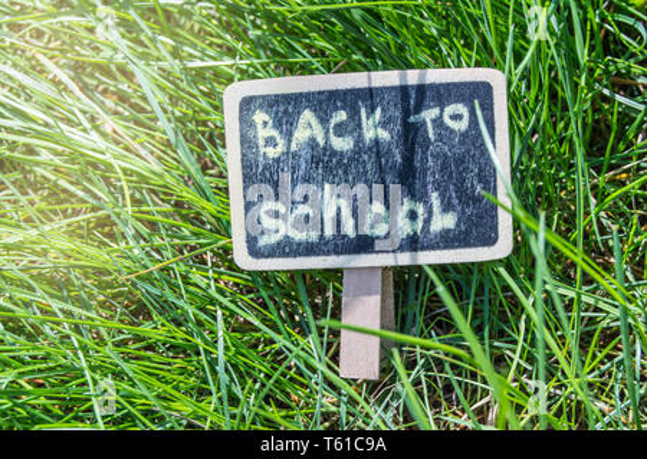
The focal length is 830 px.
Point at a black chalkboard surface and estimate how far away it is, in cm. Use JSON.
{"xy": [368, 170], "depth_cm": 30.1}
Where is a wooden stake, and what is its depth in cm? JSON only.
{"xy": [365, 314], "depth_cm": 29.7}
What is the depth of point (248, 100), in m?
0.305
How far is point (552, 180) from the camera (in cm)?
31.3
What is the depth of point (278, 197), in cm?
30.3
